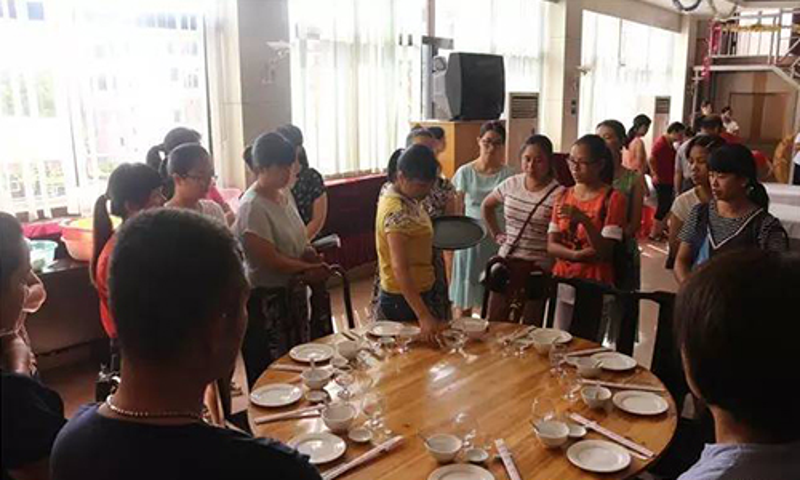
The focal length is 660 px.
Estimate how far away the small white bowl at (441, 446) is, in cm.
163.1
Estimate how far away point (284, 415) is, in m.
1.865
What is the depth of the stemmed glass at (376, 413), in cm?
187.2
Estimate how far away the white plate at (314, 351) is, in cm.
229.1
